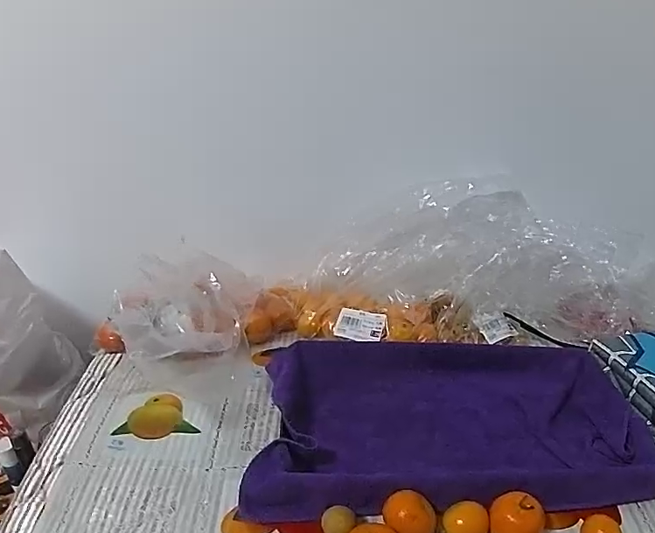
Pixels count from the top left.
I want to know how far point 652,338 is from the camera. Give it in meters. 0.562 meters
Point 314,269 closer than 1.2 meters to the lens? yes
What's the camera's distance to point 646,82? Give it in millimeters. 621 millimeters
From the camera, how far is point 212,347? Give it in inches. 20.4 inches
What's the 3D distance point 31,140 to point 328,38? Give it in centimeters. 41.2 centimeters
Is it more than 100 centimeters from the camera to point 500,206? no
